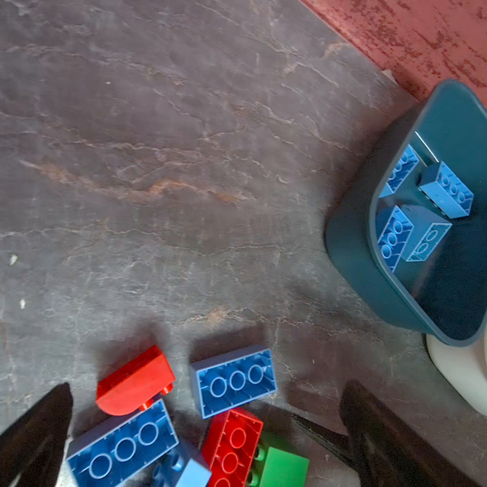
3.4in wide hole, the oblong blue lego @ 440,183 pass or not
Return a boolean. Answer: true
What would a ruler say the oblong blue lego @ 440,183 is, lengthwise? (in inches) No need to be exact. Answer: approximately 3in
